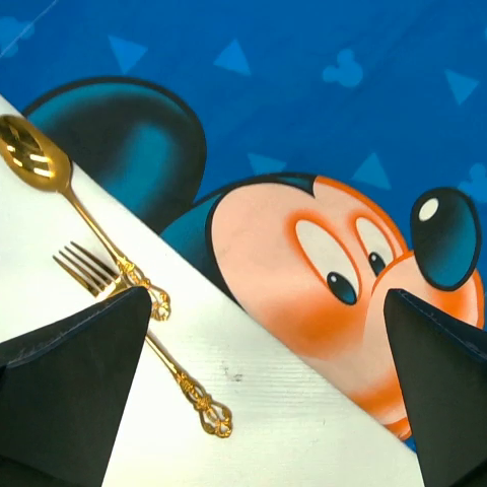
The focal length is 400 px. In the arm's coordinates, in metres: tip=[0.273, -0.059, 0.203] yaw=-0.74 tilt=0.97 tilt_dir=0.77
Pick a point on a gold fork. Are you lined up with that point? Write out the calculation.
Gold fork: at (95, 274)
Where the gripper would land if lowered straight down: (256, 288)
Error right in the picture ≈ -0.133 m
Error up in the picture ≈ 0.012 m
Picture right, in the arm's axes = (cos(yaw), sin(yaw)) = (cos(-0.74), sin(-0.74)) = (0.738, -0.674)
Picture up, in the arm's axes = (-sin(yaw), cos(yaw)) = (0.674, 0.738)
Move = error right × picture right + error up × picture up = -0.133 × (0.738, -0.674) + 0.012 × (0.674, 0.738) = (-0.090, 0.098) m
New position = tip + move = (0.273, -0.059) + (-0.090, 0.098) = (0.183, 0.039) m
Distance to move = √((-0.090)² + 0.098²) = 0.133 m
Lined up (within 0.02 m)? 0.133 ≥ 0.02, so no
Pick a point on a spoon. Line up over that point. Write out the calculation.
Spoon: at (27, 151)
Where the gripper would land if lowered straight down: (256, 288)
Error right in the picture ≈ -0.181 m
Error up in the picture ≈ 0.107 m
Picture right, in the arm's axes = (cos(yaw), sin(yaw)) = (cos(-0.74), sin(-0.74)) = (0.738, -0.674)
Picture up, in the arm's axes = (-sin(yaw), cos(yaw)) = (0.674, 0.738)
Move = error right × picture right + error up × picture up = -0.181 × (0.738, -0.674) + 0.107 × (0.674, 0.738) = (-0.061, 0.201) m
New position = tip + move = (0.273, -0.059) + (-0.061, 0.201) = (0.212, 0.142) m
Distance to move = √((-0.061)² + 0.201²) = 0.210 m
Already lined up (within 0.02 m)? 0.210 ≥ 0.02, so no
